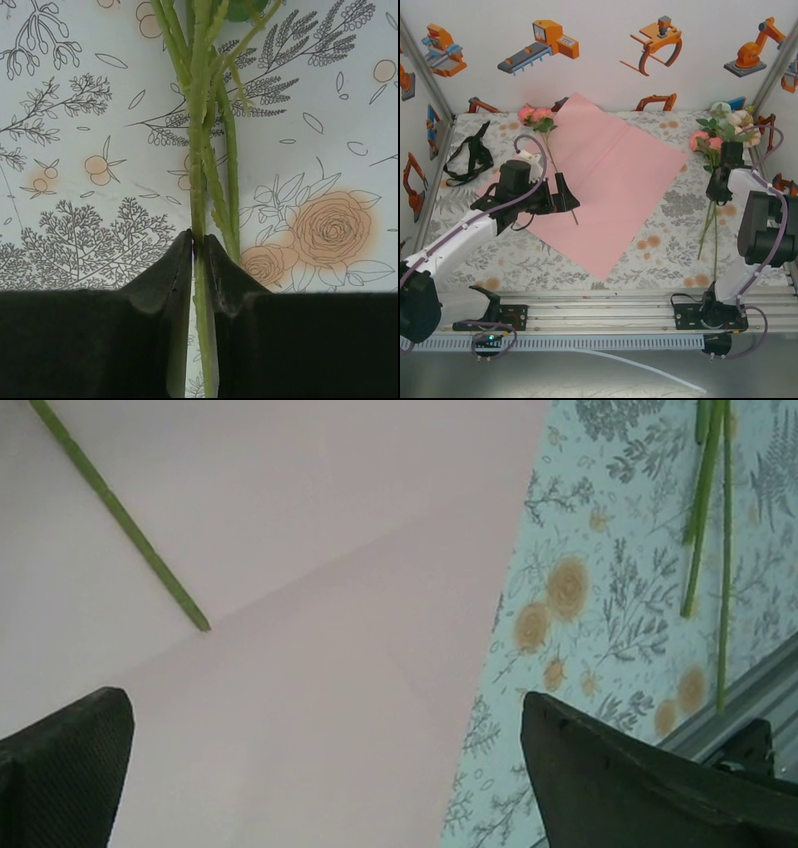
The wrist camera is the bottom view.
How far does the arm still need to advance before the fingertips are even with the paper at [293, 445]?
163 millimetres
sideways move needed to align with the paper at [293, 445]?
left by 15 millimetres
